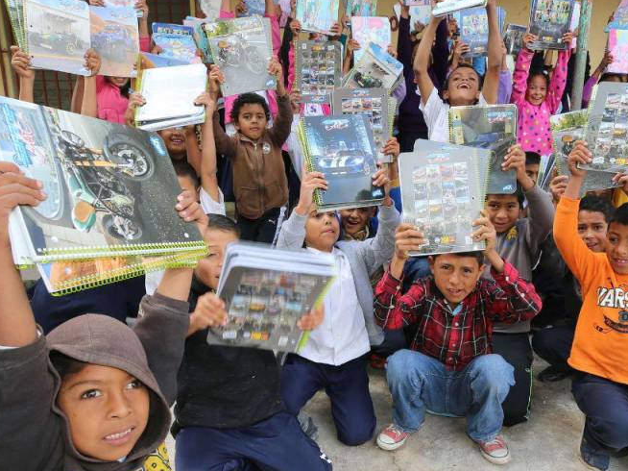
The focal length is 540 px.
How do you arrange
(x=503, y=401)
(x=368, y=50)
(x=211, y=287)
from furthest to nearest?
(x=368, y=50) → (x=503, y=401) → (x=211, y=287)

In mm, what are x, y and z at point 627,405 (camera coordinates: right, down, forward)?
(1328, 717, 2199)

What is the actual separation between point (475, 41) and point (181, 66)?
2.06 metres

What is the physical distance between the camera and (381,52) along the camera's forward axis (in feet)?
10.2

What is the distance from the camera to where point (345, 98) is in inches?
110

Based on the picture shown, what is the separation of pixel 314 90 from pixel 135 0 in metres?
1.16

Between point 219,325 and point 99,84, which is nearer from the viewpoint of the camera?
point 219,325

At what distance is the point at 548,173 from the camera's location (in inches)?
111

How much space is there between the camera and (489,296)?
2410mm

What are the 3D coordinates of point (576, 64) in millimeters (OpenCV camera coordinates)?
(1566, -1013, 3184)

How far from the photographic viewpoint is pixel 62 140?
1.25 metres

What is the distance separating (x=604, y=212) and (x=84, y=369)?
2.61m

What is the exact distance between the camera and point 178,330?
1.42m

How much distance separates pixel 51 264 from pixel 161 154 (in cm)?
52

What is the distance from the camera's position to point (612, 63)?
3615 mm

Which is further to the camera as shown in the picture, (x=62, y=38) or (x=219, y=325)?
(x=62, y=38)

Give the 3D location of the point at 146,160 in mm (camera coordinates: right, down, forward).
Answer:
(-424, -190, 1407)

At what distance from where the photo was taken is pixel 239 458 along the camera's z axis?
2.13m

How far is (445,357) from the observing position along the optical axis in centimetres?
251

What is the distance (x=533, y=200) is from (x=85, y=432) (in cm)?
232

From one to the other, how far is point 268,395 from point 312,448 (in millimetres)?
277

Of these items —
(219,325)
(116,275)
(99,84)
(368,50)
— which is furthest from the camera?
(99,84)
